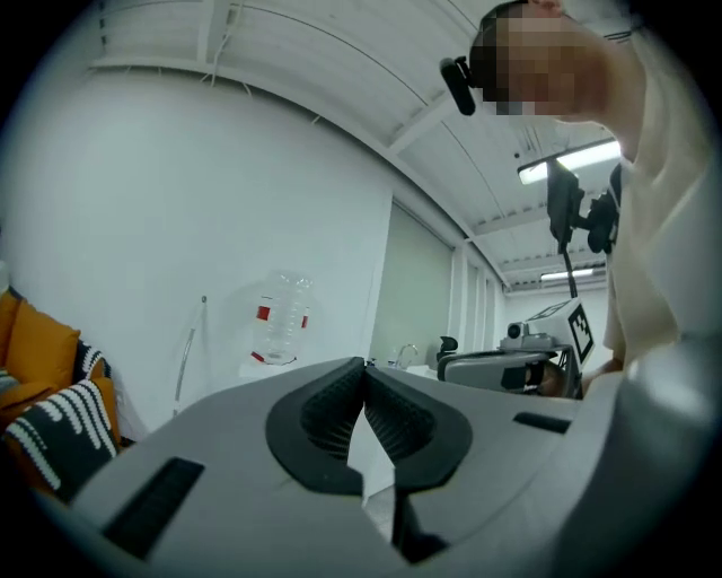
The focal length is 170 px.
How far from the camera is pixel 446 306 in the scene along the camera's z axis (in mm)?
2378

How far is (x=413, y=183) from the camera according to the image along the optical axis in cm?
185.7

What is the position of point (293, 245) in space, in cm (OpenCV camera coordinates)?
(-44.3, -25.5, 102.1)

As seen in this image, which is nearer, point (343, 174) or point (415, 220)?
point (343, 174)

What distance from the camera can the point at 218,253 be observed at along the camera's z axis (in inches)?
29.75

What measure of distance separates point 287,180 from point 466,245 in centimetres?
285.7

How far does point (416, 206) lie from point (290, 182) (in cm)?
151.9

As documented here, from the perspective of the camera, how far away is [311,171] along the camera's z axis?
113.6 cm

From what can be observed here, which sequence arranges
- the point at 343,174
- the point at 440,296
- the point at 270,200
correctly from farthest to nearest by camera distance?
the point at 440,296 → the point at 343,174 → the point at 270,200

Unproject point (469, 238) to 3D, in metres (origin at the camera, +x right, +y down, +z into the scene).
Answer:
(1.799, -0.791, 2.549)

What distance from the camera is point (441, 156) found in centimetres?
148.7

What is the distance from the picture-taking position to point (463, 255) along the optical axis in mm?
2566

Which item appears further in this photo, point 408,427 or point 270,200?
point 270,200

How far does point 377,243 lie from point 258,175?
1.038 meters

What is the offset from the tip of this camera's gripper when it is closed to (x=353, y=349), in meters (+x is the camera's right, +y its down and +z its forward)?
(-0.079, 0.413, 1.081)

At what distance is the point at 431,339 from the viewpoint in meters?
2.067

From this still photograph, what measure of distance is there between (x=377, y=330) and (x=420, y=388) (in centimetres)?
148.7

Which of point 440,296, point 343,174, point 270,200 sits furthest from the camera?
point 440,296

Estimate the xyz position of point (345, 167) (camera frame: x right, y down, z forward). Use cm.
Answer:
(-15.7, -105.2, 133.4)

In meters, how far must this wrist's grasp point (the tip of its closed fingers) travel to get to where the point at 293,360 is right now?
0.839

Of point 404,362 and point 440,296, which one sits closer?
point 404,362

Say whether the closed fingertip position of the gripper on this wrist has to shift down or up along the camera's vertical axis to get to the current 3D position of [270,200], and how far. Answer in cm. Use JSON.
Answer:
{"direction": "up", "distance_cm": 60.3}

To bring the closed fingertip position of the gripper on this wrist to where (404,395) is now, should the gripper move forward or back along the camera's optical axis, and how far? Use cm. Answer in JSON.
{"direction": "back", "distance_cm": 4.0}

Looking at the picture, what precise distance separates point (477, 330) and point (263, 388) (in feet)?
12.398

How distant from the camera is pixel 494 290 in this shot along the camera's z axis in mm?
3556

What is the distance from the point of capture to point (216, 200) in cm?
74.9

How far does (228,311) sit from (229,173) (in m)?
0.858
